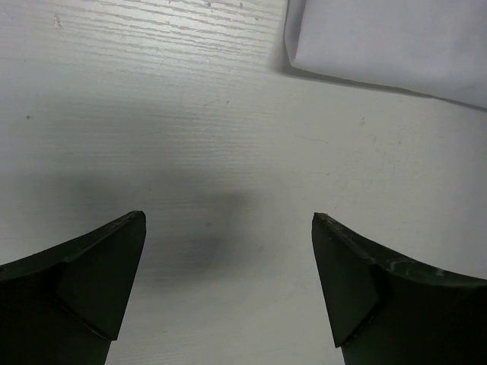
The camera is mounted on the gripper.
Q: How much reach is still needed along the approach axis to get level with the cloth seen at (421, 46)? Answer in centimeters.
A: Estimated 12.9 centimeters.
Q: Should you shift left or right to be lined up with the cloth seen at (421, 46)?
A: Going by the photo, right.
